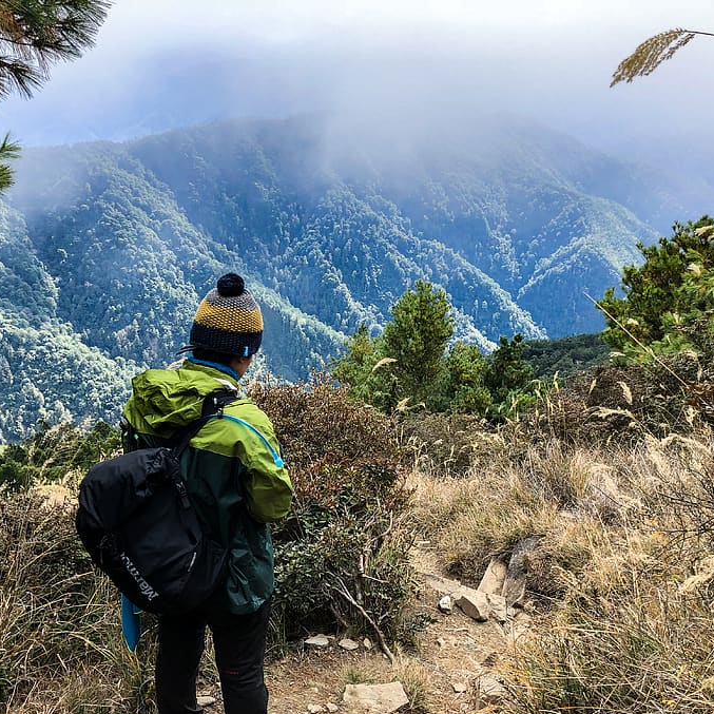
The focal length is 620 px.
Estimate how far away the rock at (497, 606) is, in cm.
392.2
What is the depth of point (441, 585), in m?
4.27
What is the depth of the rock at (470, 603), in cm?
392.0
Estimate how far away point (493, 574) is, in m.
4.37
